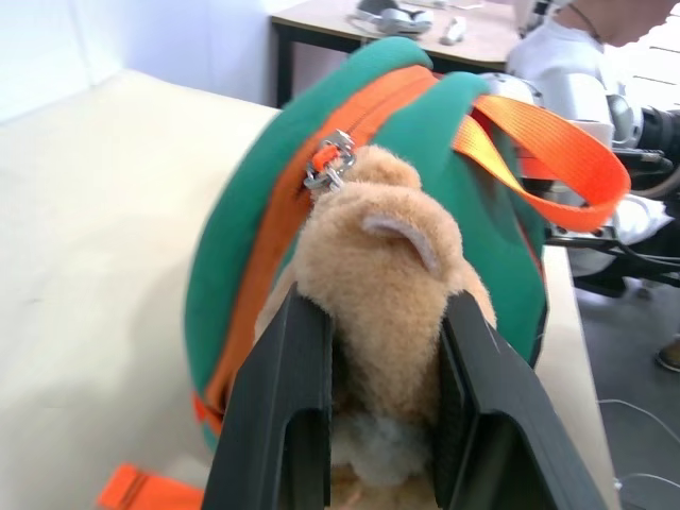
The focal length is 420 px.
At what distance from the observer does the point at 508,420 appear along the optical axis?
0.059 meters

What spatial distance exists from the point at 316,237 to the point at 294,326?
1.7 centimetres

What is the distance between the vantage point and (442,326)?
0.069 m

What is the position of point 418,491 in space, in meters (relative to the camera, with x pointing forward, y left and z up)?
(0.073, -0.014, -0.041)

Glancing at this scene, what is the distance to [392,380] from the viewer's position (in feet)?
0.224

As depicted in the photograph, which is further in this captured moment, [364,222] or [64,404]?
[64,404]

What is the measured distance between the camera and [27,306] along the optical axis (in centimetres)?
35.3

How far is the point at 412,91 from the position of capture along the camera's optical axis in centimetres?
14.5

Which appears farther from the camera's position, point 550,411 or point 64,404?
point 64,404

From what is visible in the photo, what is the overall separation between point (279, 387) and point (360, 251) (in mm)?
26

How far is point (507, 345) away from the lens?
66 millimetres

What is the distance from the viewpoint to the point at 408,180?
0.086 meters

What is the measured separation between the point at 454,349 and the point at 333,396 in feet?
0.077

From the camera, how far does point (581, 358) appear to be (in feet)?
1.285

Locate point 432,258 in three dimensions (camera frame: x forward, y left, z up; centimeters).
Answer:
(7.1, -1.6, 0.0)

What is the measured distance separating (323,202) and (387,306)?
0.080 ft

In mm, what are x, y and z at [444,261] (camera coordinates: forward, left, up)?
(72, -18, -1)

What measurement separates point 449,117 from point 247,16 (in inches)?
38.54

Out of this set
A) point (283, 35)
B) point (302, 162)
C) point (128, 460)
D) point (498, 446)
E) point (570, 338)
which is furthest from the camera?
point (283, 35)

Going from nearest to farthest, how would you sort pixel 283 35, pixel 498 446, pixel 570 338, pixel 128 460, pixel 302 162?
pixel 498 446 < pixel 302 162 < pixel 128 460 < pixel 570 338 < pixel 283 35

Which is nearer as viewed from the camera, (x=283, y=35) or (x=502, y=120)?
(x=502, y=120)

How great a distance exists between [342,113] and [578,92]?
16.0 centimetres

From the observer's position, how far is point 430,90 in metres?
0.142
